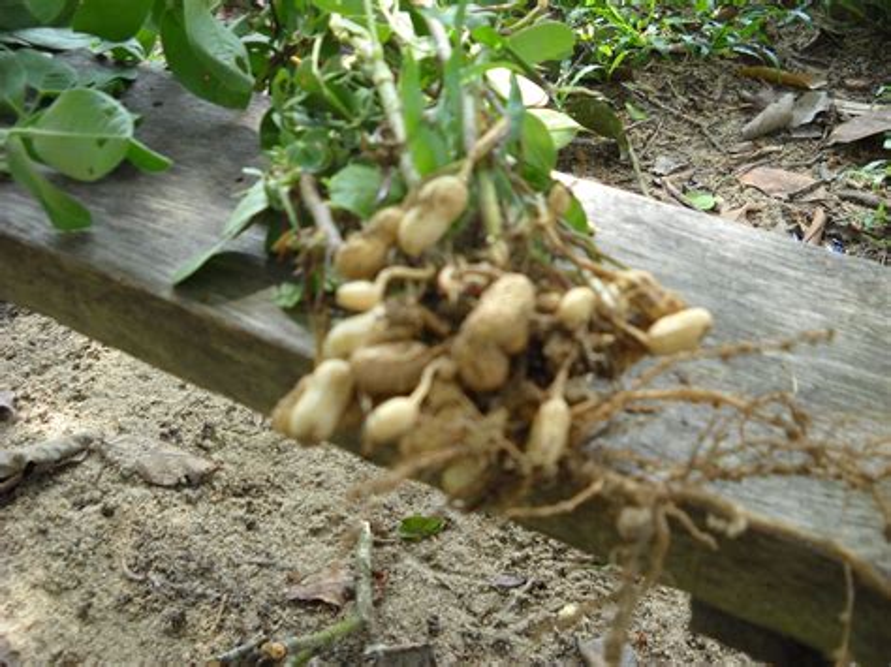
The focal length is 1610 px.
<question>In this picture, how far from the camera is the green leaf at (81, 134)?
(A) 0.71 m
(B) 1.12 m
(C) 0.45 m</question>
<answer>(A)</answer>
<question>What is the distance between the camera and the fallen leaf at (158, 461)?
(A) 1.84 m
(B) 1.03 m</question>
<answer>(B)</answer>
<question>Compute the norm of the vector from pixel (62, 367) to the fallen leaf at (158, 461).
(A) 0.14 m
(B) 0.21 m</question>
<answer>(A)</answer>
